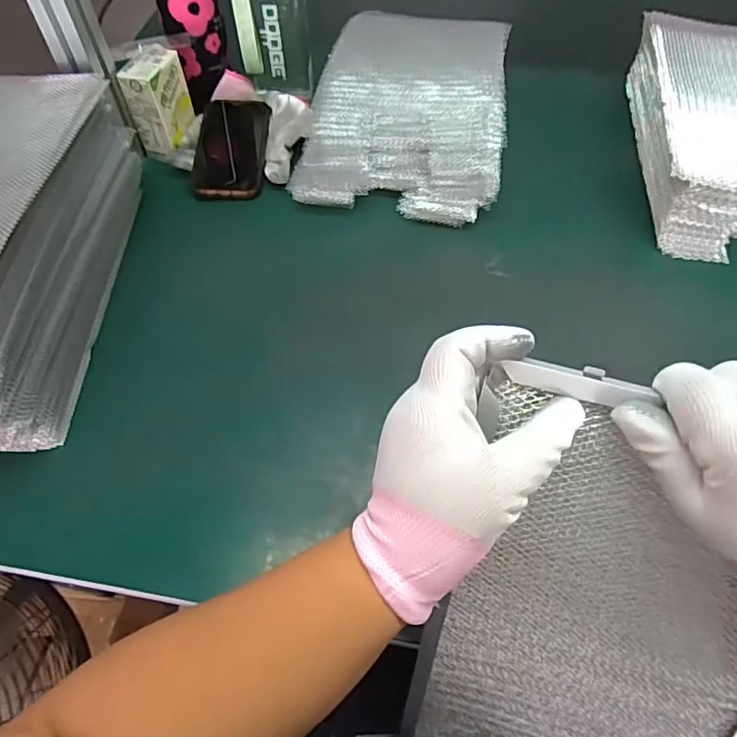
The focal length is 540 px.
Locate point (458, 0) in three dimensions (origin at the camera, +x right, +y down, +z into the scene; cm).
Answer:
(17.0, -69.8, 102.1)

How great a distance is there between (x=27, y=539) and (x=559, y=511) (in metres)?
0.439

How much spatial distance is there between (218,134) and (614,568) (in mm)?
761

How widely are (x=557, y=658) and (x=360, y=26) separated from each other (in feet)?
2.387

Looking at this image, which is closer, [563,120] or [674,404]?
[674,404]

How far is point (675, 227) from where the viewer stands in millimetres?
568

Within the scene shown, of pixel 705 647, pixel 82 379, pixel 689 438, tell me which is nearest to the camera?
pixel 689 438

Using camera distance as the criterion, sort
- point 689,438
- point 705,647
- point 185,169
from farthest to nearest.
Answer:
point 185,169
point 705,647
point 689,438

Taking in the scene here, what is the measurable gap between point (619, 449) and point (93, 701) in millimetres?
290

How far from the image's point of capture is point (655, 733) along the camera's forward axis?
13.82 inches

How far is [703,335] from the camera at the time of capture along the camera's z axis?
20.81 inches

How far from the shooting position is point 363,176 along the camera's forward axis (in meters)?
0.590

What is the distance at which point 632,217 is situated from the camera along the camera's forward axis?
620 millimetres

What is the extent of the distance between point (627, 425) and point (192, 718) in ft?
0.799

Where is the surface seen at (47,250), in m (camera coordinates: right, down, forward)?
(-0.272, -0.100, 0.456)

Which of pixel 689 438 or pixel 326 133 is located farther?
pixel 326 133

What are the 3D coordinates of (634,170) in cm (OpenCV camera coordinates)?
(32.7, -24.3, 66.2)

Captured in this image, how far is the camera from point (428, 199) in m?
0.592

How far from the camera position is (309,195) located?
1.976 ft

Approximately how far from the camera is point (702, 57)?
644mm

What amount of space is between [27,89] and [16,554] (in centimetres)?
44.3

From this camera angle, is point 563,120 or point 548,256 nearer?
point 548,256

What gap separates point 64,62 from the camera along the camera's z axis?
55.7 cm
